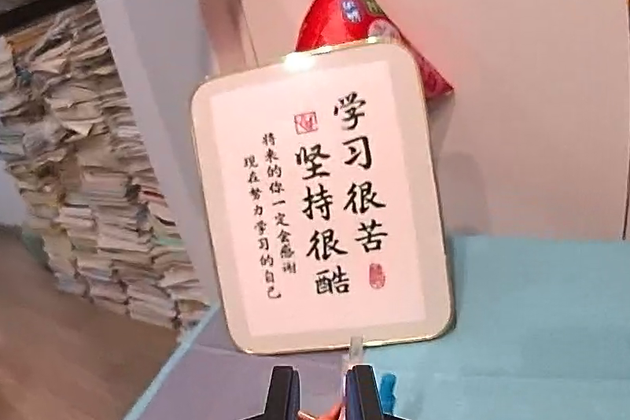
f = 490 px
true width of the framed calligraphy board at (313,148): 19.0 centimetres
